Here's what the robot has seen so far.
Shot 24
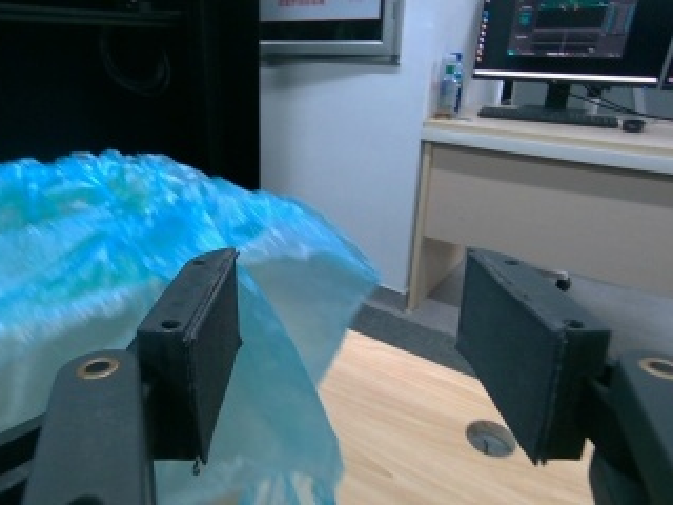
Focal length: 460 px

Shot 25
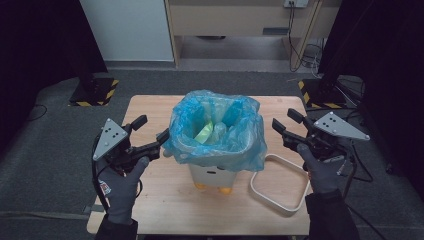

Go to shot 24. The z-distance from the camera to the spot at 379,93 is 1.6 m.
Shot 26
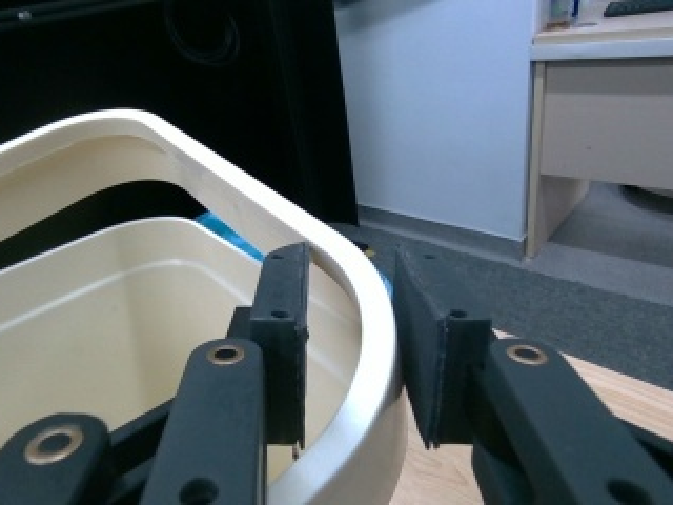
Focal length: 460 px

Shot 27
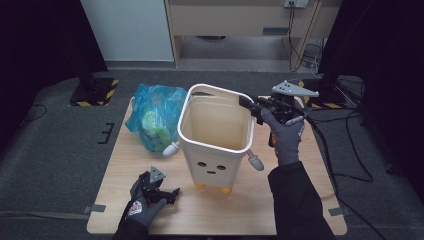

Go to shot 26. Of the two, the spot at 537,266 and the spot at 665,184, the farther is the spot at 537,266.
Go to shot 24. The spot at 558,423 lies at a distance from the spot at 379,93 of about 1.6 m.
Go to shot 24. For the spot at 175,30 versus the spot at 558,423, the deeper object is the spot at 175,30.
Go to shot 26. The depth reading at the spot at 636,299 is 1.4 m.
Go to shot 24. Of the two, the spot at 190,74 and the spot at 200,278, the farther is the spot at 190,74.
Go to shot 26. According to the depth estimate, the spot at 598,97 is 1.3 m from the camera.
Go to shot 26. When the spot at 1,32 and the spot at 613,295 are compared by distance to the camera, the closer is the spot at 1,32.
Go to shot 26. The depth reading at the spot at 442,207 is 1.8 m.
